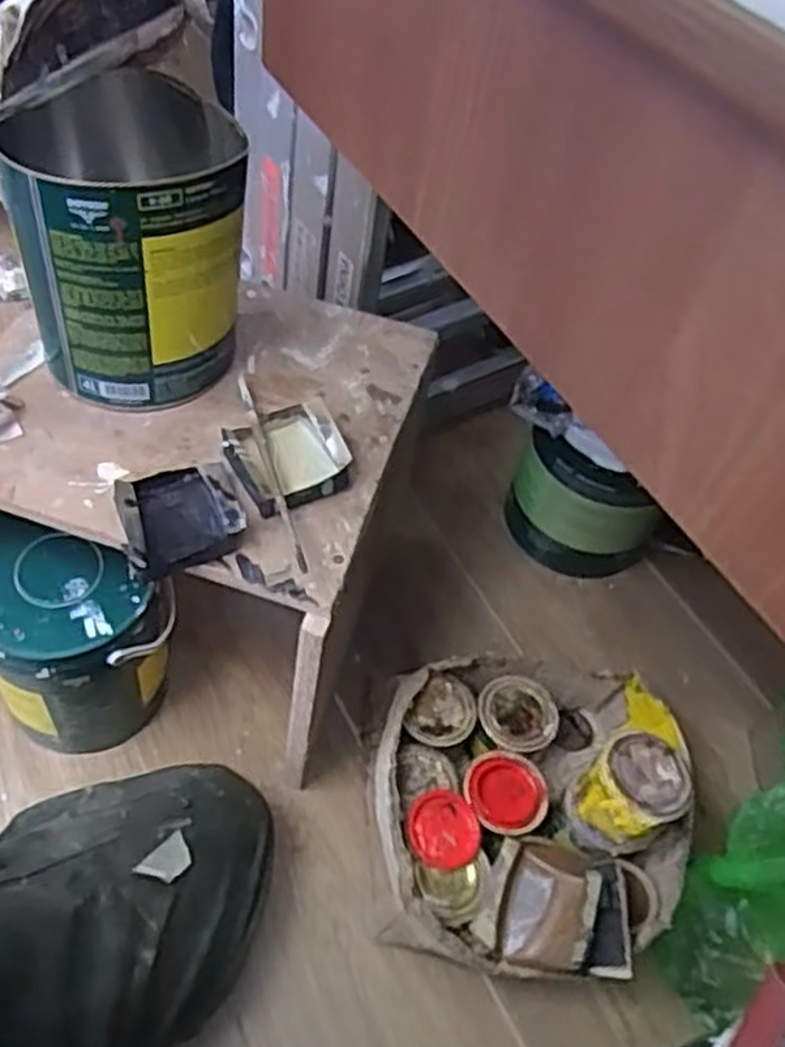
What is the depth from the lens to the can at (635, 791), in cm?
72.3
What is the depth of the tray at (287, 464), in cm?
66.7
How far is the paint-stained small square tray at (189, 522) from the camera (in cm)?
63.2
